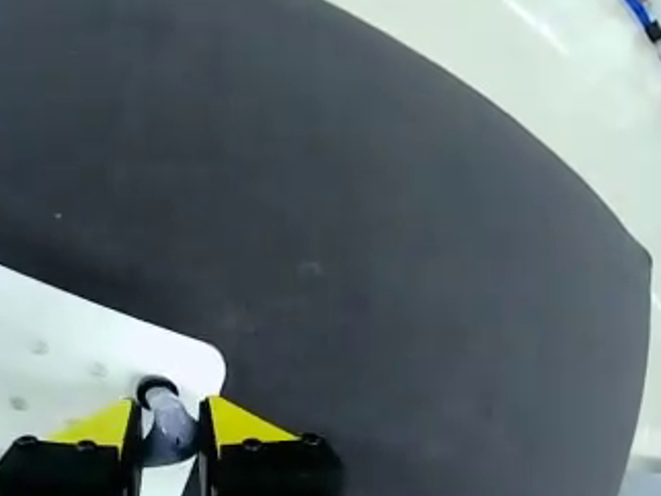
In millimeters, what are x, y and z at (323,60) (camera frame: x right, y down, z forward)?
(1, -86, 190)

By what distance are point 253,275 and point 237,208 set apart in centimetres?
2.5

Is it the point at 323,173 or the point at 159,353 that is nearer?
the point at 159,353

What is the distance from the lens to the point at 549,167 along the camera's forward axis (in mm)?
261

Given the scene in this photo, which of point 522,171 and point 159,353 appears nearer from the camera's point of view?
point 159,353

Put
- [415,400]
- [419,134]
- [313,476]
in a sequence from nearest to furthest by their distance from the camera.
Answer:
[313,476], [415,400], [419,134]

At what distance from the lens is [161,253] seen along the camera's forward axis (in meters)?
0.137

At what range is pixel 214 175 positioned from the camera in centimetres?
15.2

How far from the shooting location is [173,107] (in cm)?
15.1

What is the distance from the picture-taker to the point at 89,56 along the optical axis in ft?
0.457

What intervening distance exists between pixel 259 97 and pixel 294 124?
0.018m

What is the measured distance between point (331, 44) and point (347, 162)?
6.4 centimetres

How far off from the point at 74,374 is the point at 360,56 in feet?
0.614

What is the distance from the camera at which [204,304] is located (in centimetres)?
14.0

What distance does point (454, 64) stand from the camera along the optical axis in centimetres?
24.4

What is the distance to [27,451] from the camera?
71 millimetres

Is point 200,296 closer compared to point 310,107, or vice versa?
point 200,296

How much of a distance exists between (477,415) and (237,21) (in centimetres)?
21.0

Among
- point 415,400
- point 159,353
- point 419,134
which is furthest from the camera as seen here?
point 419,134

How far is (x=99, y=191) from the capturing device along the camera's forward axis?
5.15 inches

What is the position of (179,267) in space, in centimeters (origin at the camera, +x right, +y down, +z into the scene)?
(-5.0, 0.7, 13.9)

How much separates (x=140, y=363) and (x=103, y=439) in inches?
1.58

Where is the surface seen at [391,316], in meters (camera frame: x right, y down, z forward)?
(0.025, 0.027, 0.174)
